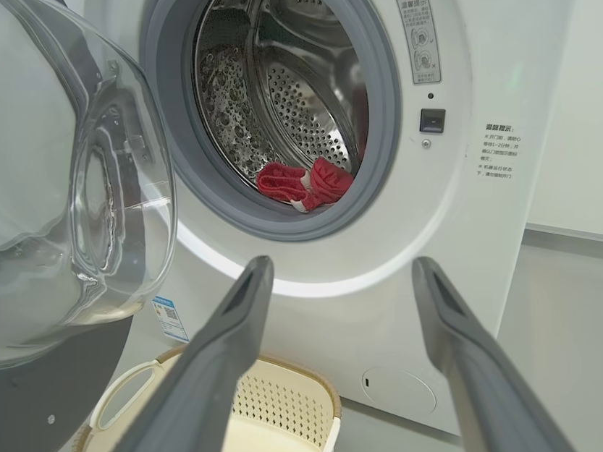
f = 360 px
The range offset of the spot at (559, 264) beyond the spot at (212, 132) is 0.277 metres.
Along the camera's viewing axis, the spot at (359, 199) is 0.364 metres out.
In this image, the depth of the spot at (433, 210) is roughly 0.333 metres.
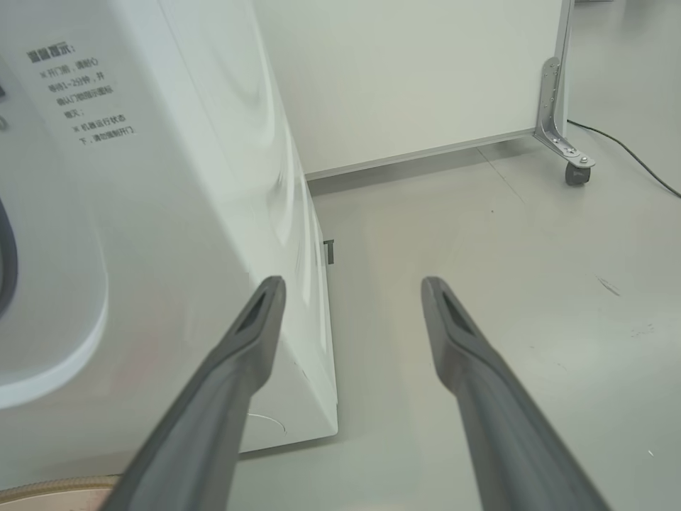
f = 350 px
The range offset of the spot at (118, 74) beyond the spot at (501, 397) is 0.080 metres.
Along the camera's viewing axis, the spot at (493, 118) is 0.765 metres out.
In this image, the depth of the spot at (650, 283) is roughly 0.504 metres.
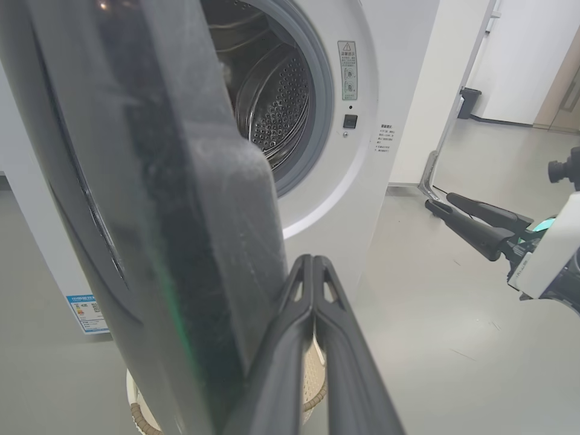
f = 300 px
The range offset of the spot at (399, 188) beyond the spot at (331, 55) is 0.913 metres.
Along the camera's viewing axis, the spot at (37, 373) is 0.526 metres out.
In this image, the depth of the spot at (320, 176) is roughly 0.494 metres.
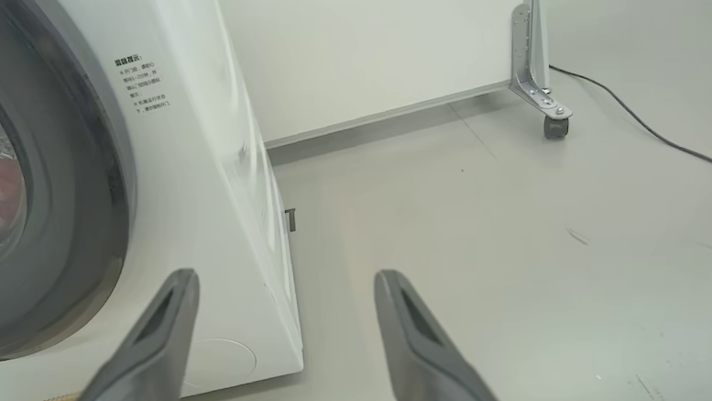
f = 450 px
The range offset of the spot at (487, 30) beyond the spot at (511, 357) is 0.399 metres.
Along the camera's viewing axis, the spot at (561, 72) is 1.186 metres out.
In this image, the depth of the spot at (509, 178) is roughly 0.874 metres.
